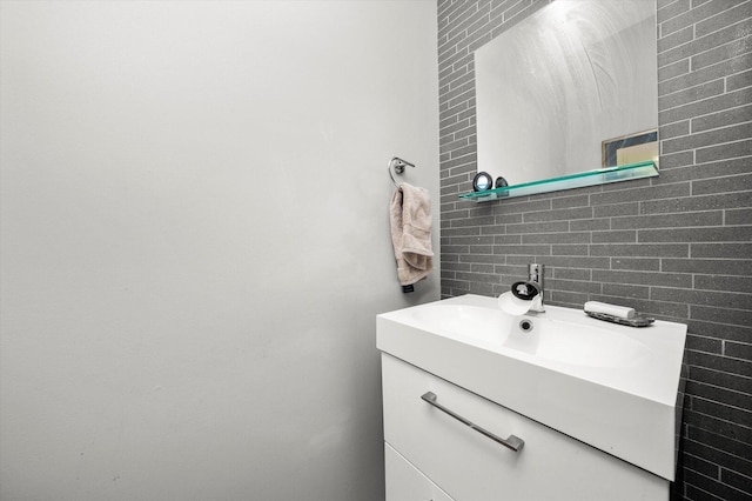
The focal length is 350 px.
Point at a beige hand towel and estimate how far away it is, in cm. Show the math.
Location: (411, 233)
Edges: (409, 185), (414, 282)
Size in the image = √((414 − 409)² + (282 − 185)²) = 97 px
True size ≈ 31.0 cm
Distance from the camera = focal length × true size / size in the image = 350 × 31.0 / 97 = 111.9 cm
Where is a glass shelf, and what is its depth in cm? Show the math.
Location: (568, 182)
Edges: (460, 196), (657, 166)
Size in the image = √((657 − 460)² + (196 − 166)²) = 199 px
True size ≈ 50.4 cm
Distance from the camera = focal length × true size / size in the image = 350 × 50.4 / 199 = 88.6 cm
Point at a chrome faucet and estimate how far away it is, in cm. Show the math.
Location: (537, 285)
Edges: (535, 262), (538, 312)
Size in the image = √((538 − 535)² + (312 − 262)²) = 50 px
True size ≈ 13.0 cm
Distance from the camera = focal length × true size / size in the image = 350 × 13.0 / 50 = 91.0 cm
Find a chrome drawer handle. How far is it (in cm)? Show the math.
Location: (507, 442)
Edges: (421, 396), (521, 449)
Size in the image = √((521 − 421)² + (449 − 396)²) = 113 px
True size ≈ 19.9 cm
Distance from the camera = focal length × true size / size in the image = 350 × 19.9 / 113 = 61.6 cm
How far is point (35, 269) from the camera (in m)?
0.69
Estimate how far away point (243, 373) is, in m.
0.89
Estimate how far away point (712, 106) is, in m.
0.74
